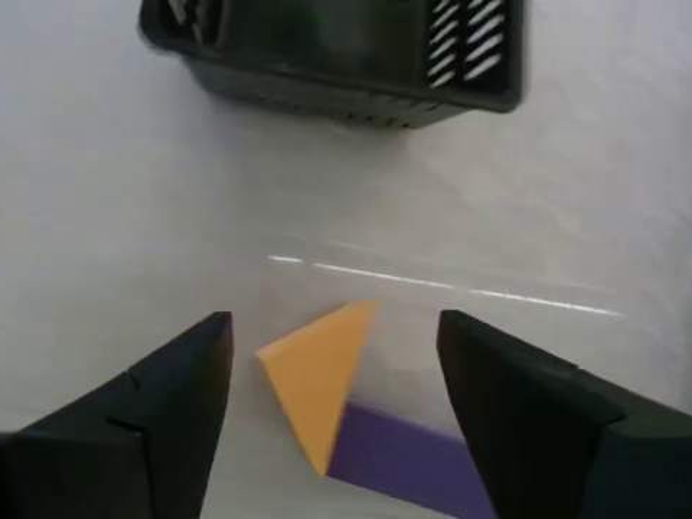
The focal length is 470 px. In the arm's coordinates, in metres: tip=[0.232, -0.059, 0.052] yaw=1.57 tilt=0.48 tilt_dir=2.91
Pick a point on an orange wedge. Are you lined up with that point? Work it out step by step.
Orange wedge: at (319, 378)
Where the gripper would land: (321, 329)
Gap right in the picture ≈ -0.001 m
Gap up in the picture ≈ -0.015 m
Picture right, in the arm's axes = (cos(yaw), sin(yaw)) = (cos(1.57), sin(1.57)) = (0.001, 1.000)
Picture up, in the arm's axes = (-sin(yaw), cos(yaw)) = (-1.000, 0.001)
Move = gap right × picture right + gap up × picture up = -0.001 × (0.001, 1.000) + (-0.015) × (-1.000, 0.001) = (0.015, -0.001) m
New position = tip + move = (0.232, -0.059) + (0.015, -0.001) = (0.247, -0.060) m
Distance to move = √(0.015² + (-0.001)²) = 0.015 m
Lined up (within 0.02 m)? 0.015 < 0.02, so yes
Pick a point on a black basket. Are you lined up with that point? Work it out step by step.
Black basket: at (335, 56)
Where the gripper would land: (321, 329)
Gap right in the picture ≈ 0.011 m
Gap up in the picture ≈ 0.106 m
Picture right, in the arm's axes = (cos(yaw), sin(yaw)) = (cos(1.57), sin(1.57)) = (0.001, 1.000)
Picture up, in the arm's axes = (-sin(yaw), cos(yaw)) = (-1.000, 0.001)
Move = gap right × picture right + gap up × picture up = 0.011 × (0.001, 1.000) + 0.106 × (-1.000, 0.001) = (-0.106, 0.011) m
New position = tip + move = (0.232, -0.059) + (-0.106, 0.011) = (0.126, -0.048) m
Distance to move = √((-0.106)² + 0.011²) = 0.107 m
Lined up (within 0.02 m)? 0.107 ≥ 0.02, so no
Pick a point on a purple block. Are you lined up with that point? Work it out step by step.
Purple block: at (410, 460)
Where the gripper would land: (321, 329)
Gap right in the picture ≈ 0.036 m
Gap up in the picture ≈ -0.049 m
Picture right, in the arm's axes = (cos(yaw), sin(yaw)) = (cos(1.57), sin(1.57)) = (0.001, 1.000)
Picture up, in the arm's axes = (-sin(yaw), cos(yaw)) = (-1.000, 0.001)
Move = gap right × picture right + gap up × picture up = 0.036 × (0.001, 1.000) + (-0.049) × (-1.000, 0.001) = (0.049, 0.036) m
New position = tip + move = (0.232, -0.059) + (0.049, 0.036) = (0.281, -0.023) m
Distance to move = √(0.049² + 0.036²) = 0.061 m
Lined up (within 0.02 m)? 0.061 ≥ 0.02, so no
